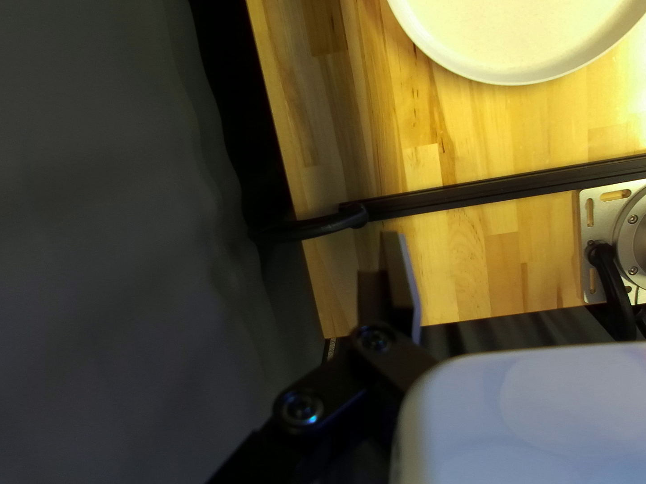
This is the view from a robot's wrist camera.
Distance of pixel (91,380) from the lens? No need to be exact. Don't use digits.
Thirty-three centimetres
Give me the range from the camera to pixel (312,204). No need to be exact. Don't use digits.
Fifty centimetres
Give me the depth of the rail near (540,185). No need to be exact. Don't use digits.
Forty-six centimetres
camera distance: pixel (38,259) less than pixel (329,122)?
Yep
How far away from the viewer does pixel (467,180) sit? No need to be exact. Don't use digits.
Forty-seven centimetres
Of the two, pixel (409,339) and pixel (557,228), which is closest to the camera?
Pixel (409,339)
